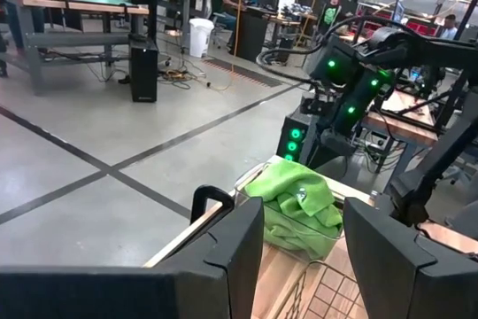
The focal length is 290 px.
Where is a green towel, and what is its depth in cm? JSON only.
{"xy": [303, 217], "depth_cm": 56.0}
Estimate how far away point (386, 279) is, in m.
0.073
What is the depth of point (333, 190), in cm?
81.3
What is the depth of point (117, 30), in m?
3.308
